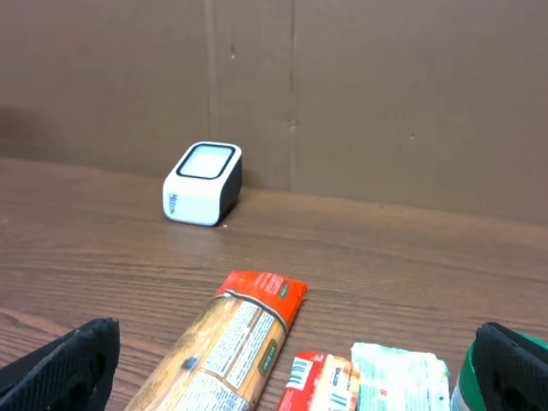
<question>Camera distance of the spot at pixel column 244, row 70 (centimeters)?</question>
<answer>59.7 cm</answer>
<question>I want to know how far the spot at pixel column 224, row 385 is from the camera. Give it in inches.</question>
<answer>10.2 in</answer>
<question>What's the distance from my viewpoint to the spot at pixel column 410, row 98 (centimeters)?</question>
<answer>53.2 cm</answer>
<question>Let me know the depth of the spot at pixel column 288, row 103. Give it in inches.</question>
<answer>23.5 in</answer>
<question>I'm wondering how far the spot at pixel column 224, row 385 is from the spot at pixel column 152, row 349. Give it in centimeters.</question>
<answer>10.4 cm</answer>
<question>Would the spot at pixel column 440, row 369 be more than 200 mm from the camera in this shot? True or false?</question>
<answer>True</answer>
